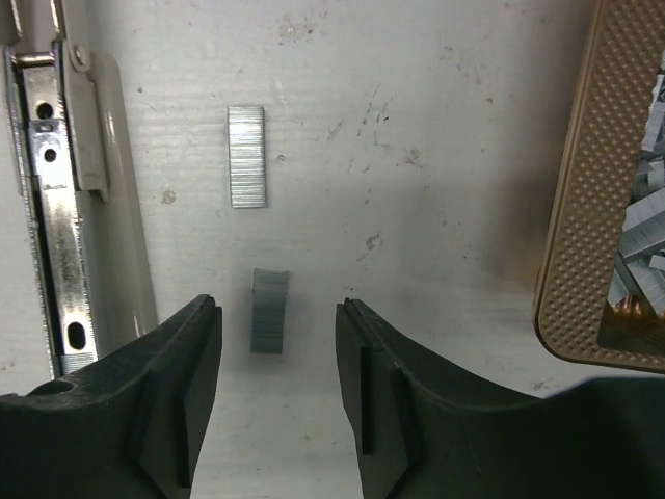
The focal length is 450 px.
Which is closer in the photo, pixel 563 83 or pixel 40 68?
pixel 40 68

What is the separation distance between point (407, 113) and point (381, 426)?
11.8 cm

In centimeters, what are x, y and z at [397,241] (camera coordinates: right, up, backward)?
(2.4, 0.3, -17.4)

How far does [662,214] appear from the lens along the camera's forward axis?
165 millimetres

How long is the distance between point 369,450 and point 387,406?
2.2 centimetres

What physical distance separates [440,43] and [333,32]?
3.9 centimetres

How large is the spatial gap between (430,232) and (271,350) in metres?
0.07

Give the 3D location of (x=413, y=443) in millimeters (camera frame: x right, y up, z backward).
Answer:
(11, -27, -65)

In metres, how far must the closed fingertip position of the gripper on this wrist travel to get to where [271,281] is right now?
0.02

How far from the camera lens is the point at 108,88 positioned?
148 millimetres

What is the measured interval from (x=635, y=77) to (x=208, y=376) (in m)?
0.14

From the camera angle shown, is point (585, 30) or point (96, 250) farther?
point (585, 30)

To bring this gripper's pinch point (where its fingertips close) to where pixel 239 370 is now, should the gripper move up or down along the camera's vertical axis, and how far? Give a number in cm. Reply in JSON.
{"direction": "down", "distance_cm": 2.9}

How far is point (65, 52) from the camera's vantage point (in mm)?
127

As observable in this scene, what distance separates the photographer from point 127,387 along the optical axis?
7.0cm

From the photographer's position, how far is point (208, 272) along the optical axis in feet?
0.55

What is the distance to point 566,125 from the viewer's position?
175mm

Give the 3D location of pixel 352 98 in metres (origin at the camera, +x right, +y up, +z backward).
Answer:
(0.007, 0.055, -0.164)

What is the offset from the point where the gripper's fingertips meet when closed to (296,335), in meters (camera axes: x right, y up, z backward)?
(0.004, -0.015, -0.026)

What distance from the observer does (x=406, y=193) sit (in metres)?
0.17

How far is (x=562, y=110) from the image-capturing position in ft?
0.57

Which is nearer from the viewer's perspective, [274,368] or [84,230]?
[84,230]

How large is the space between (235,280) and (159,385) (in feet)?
0.31

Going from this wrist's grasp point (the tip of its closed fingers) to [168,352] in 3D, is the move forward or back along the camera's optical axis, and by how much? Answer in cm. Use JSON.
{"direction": "back", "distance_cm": 5.8}

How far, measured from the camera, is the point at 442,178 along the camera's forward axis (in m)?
0.17
